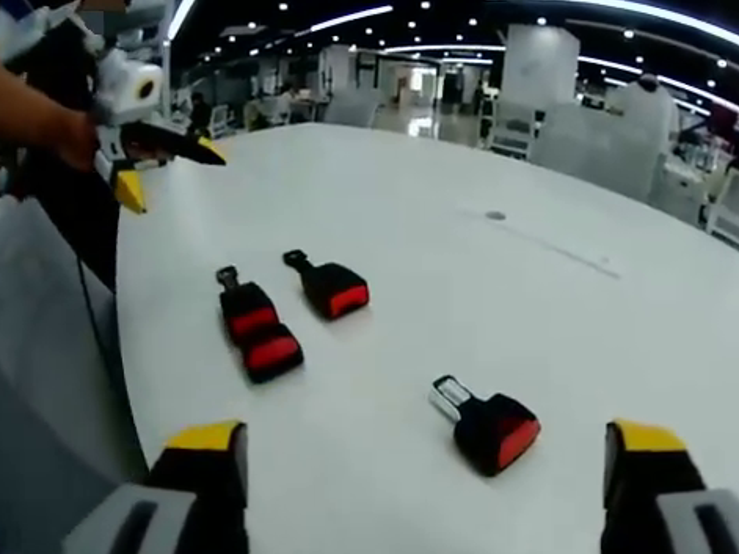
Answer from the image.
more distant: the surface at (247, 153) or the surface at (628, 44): The surface at (628, 44)
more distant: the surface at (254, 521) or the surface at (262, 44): The surface at (262, 44)
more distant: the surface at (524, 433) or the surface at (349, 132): The surface at (349, 132)
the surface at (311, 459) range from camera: 20.4 centimeters
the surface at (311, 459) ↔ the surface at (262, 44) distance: 742.9 centimeters
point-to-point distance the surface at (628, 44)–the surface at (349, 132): 550.2 centimeters
